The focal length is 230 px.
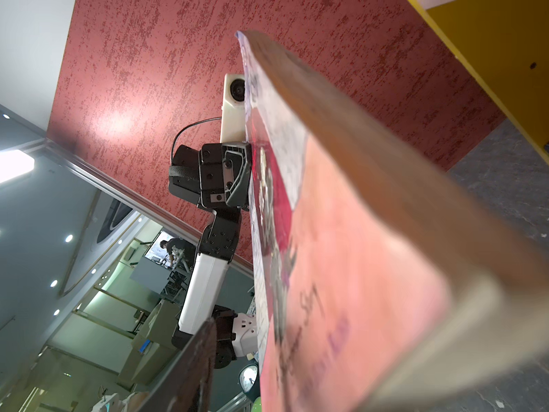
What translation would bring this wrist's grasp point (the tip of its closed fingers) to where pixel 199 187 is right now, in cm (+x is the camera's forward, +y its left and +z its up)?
(24.0, 10.6, 7.4)

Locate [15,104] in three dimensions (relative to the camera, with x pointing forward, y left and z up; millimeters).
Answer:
(618, 730, 268)

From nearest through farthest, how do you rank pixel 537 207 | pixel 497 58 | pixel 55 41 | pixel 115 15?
pixel 497 58
pixel 537 207
pixel 115 15
pixel 55 41

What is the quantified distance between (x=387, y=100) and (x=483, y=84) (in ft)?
1.14

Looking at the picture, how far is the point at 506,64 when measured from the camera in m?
0.25

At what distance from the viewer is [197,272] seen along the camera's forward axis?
38.6 cm

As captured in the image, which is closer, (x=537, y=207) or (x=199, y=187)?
(x=199, y=187)

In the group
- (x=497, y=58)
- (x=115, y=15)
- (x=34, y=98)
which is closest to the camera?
(x=497, y=58)

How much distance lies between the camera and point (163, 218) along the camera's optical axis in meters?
0.73

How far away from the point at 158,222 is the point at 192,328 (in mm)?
408

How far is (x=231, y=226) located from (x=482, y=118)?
0.69 m

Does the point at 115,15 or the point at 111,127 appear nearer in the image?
the point at 115,15

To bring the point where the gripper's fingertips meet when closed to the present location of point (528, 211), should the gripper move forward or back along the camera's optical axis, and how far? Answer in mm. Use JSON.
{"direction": "forward", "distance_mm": 332}

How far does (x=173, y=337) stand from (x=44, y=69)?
2.337ft

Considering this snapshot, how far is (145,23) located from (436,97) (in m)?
0.71

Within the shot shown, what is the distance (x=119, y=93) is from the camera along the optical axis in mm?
585

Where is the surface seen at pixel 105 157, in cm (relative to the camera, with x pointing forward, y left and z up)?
(66.7, 50.4, 13.5)

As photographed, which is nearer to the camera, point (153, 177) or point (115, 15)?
point (115, 15)

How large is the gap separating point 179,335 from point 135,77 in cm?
57.6

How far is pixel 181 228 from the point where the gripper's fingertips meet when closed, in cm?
71.6

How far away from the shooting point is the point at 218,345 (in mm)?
450

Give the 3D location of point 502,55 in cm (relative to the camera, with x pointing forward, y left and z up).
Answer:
(24.5, -23.6, 14.6)

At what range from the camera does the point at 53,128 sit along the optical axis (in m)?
0.63

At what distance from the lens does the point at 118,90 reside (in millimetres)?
583

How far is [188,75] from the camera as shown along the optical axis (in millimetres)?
564

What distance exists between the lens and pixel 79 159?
664mm

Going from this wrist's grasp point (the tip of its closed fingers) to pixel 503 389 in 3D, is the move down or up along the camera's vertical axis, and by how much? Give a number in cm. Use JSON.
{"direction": "down", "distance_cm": 19.4}
